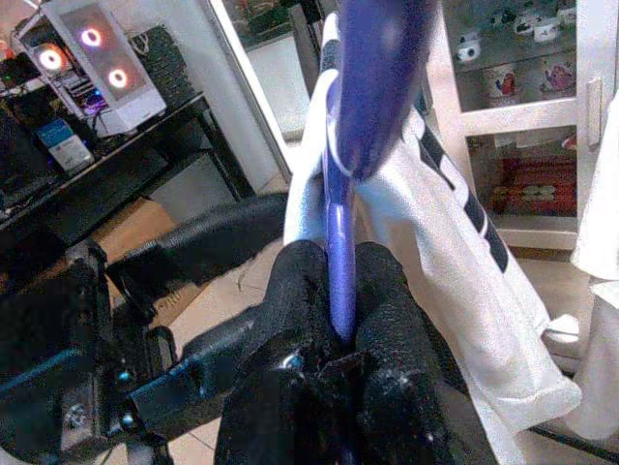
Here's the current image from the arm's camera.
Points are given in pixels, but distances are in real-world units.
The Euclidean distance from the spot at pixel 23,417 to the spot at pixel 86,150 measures 1.363 m.
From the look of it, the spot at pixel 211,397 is 0.117 m from the camera.
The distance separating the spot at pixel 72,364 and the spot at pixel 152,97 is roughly 1.365 m.
